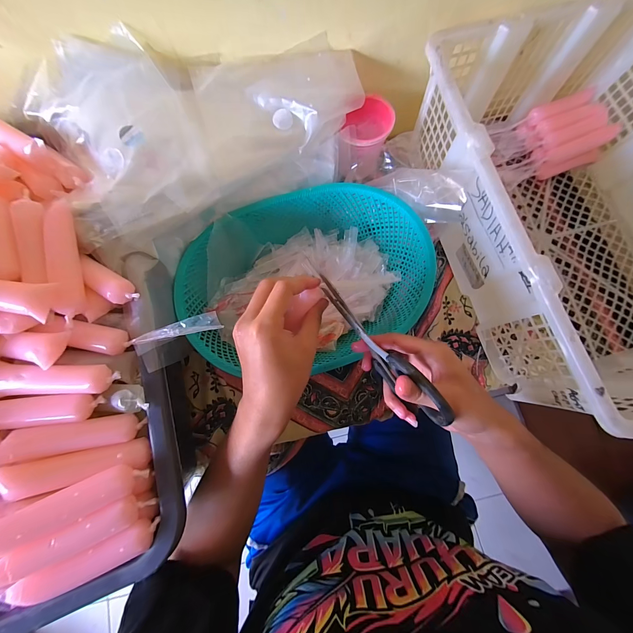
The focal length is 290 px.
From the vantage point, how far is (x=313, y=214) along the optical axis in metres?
0.411

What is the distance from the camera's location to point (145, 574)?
0.237 metres

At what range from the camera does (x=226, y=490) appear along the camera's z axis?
0.937ft

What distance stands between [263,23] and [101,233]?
11.48 inches

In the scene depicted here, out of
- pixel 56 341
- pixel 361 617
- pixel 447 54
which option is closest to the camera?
pixel 361 617

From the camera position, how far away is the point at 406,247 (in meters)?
0.384

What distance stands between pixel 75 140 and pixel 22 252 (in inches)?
5.72

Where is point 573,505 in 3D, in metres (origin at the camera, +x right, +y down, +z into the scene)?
(0.256, 0.188, 0.286)

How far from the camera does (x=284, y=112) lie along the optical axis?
34.9 cm

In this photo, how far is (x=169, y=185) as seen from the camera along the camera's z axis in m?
0.295

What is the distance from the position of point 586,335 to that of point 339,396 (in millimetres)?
382

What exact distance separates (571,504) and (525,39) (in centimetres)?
56.2

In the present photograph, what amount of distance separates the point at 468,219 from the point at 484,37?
0.749 ft

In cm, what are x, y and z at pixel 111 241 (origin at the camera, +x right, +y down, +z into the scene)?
(-20.9, -7.6, 28.9)

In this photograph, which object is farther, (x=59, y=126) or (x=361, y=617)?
(x=59, y=126)

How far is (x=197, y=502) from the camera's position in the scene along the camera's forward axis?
1.025 feet

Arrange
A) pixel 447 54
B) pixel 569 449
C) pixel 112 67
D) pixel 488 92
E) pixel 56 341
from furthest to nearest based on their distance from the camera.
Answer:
pixel 569 449
pixel 488 92
pixel 447 54
pixel 112 67
pixel 56 341

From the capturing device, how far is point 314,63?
0.354m

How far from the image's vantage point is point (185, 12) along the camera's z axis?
29.6 centimetres

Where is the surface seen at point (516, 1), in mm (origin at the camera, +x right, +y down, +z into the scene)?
(257, -405, 367)

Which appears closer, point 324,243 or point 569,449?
point 324,243

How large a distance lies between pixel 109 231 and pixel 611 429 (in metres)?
0.499
